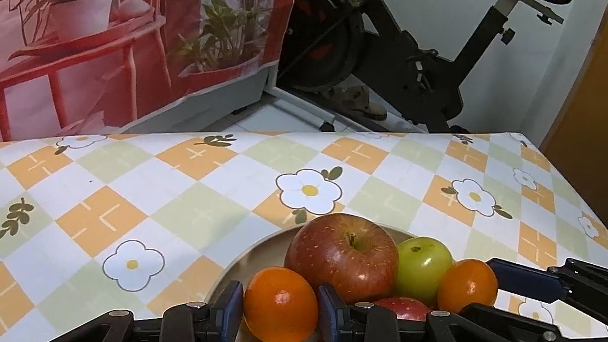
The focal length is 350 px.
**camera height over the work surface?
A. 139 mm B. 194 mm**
B.

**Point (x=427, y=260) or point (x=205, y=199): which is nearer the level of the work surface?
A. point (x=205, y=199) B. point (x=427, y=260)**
A.

